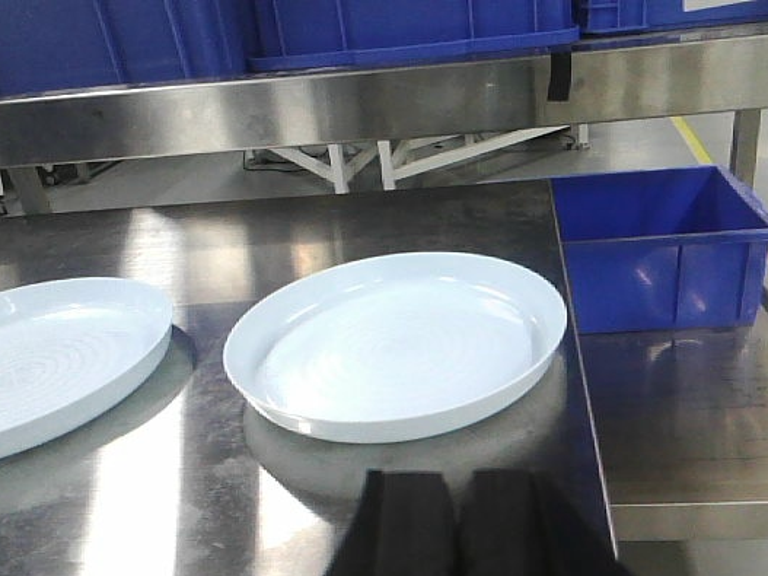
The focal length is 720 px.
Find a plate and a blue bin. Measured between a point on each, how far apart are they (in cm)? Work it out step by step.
Plate: pixel (405, 346), depth ≈ 40.2 cm
Blue bin: pixel (665, 247), depth ≈ 110.6 cm
Gap across the image ≈ 37.4 cm
Depth gap = 110.6 - 40.2 = 70.4 cm
Distance = sqrt(gap across the image^2 + depth gap^2) = sqrt(37.4^2 + 70.4^2) = 79.7 cm
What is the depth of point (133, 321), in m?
0.463
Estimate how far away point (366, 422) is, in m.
0.314
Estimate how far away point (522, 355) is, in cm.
38.1
